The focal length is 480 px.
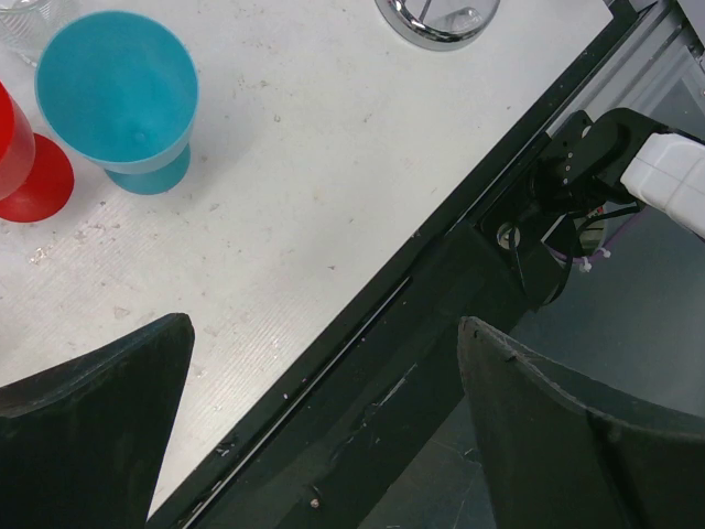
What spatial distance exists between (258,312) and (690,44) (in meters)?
0.643

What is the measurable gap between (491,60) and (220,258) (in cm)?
36.2

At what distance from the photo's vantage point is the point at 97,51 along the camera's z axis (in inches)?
10.52

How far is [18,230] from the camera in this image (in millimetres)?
380

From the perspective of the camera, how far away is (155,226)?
1.363ft

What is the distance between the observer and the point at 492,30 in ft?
1.730

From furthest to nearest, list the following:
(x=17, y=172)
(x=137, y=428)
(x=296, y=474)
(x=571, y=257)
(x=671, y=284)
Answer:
(x=671, y=284) > (x=571, y=257) > (x=296, y=474) > (x=17, y=172) > (x=137, y=428)

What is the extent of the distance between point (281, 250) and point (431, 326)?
178 mm

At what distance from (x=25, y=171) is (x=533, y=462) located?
0.310 meters

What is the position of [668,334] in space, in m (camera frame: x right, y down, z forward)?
(0.410, 0.091, 0.624)

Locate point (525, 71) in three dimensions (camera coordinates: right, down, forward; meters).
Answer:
(0.195, -0.218, 0.542)

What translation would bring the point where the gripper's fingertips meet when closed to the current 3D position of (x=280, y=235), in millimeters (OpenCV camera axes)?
(-60, -46, 303)

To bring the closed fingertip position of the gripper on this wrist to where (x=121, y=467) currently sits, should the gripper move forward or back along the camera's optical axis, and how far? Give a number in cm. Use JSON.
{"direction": "back", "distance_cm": 4.8}

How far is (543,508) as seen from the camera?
8.6 centimetres

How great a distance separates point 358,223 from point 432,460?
0.264 metres

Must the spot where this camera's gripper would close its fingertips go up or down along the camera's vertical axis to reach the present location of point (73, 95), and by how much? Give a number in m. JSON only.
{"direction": "up", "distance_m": 0.116}

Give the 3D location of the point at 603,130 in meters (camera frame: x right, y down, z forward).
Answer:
(0.227, -0.121, 0.437)

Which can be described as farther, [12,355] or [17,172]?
[12,355]

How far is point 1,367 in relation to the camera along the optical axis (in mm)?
377

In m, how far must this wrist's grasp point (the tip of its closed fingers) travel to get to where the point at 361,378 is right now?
0.347

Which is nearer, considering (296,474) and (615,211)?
(296,474)

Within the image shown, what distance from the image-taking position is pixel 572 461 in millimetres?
76

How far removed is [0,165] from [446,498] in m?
0.500

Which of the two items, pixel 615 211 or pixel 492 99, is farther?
pixel 615 211

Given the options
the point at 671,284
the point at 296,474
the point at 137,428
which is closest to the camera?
the point at 137,428

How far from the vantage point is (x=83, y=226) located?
39.6 cm

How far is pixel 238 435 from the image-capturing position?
0.446 metres
